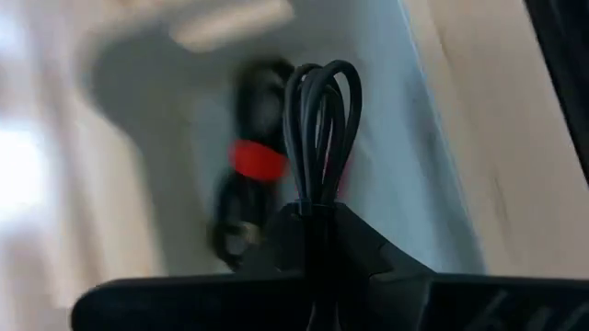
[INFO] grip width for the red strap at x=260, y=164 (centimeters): 2
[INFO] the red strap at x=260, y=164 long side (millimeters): 35
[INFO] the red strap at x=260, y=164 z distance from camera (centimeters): 18
